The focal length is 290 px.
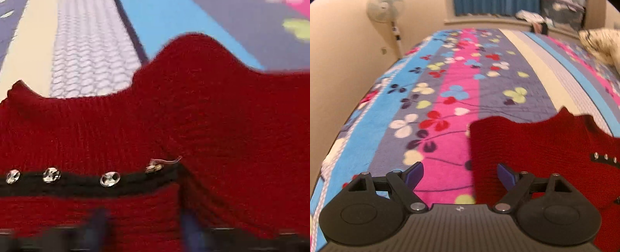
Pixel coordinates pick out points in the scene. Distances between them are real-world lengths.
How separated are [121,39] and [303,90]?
0.809 feet

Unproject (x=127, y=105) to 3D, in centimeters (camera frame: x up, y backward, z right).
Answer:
(1.4, -19.7, -1.9)

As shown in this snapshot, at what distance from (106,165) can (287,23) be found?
0.959 feet

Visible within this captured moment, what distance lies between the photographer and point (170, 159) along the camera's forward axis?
159 mm

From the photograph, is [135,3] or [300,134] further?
[135,3]

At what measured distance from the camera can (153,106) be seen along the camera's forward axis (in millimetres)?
180

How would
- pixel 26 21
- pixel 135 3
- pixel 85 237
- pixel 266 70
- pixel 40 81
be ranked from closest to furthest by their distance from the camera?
1. pixel 85 237
2. pixel 266 70
3. pixel 40 81
4. pixel 135 3
5. pixel 26 21

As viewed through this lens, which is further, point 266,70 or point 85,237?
point 266,70

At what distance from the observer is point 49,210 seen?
5.82 inches

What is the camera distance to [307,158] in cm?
14.5

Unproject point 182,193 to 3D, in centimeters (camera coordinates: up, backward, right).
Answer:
(-3.4, -14.3, 1.4)

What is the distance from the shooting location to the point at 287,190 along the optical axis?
5.29 inches

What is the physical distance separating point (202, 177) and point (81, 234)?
0.246 feet

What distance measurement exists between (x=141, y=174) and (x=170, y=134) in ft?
0.101

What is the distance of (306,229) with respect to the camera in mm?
117

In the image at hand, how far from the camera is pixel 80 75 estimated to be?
322mm

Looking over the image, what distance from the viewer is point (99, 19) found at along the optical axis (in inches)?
16.91

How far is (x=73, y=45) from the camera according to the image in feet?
1.267

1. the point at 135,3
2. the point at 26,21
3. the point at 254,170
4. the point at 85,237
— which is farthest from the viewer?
the point at 26,21

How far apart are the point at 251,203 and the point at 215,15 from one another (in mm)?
295

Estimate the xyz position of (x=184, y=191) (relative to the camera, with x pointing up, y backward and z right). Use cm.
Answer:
(-3.3, -14.4, 1.5)

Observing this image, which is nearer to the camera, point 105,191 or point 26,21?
point 105,191

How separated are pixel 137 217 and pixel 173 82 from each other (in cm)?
8.9
